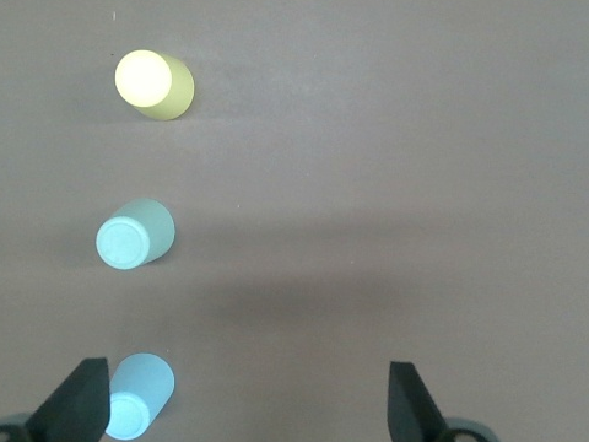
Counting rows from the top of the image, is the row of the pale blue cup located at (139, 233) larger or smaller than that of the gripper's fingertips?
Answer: smaller
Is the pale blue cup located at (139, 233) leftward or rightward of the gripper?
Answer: left
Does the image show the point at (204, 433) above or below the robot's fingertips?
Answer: below
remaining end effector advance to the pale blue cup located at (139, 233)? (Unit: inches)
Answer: 12.8
